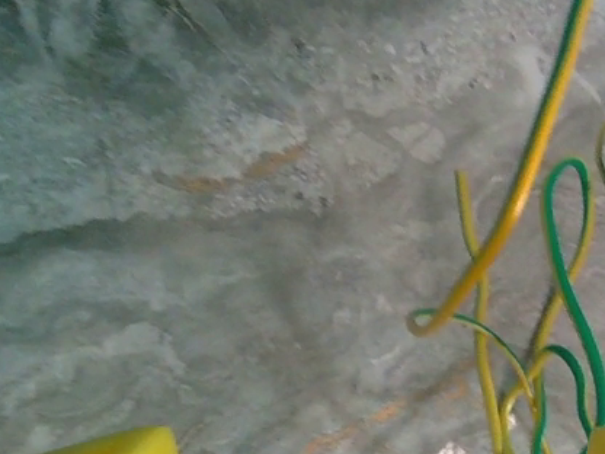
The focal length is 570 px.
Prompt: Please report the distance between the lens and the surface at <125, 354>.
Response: About 13.8 cm

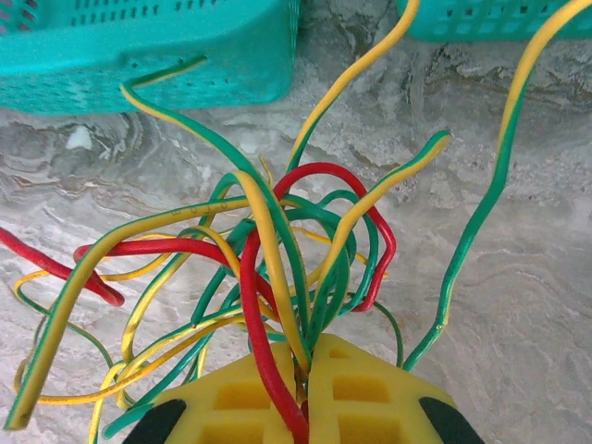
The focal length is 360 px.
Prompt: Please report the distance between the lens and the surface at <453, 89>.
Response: About 19.5 cm

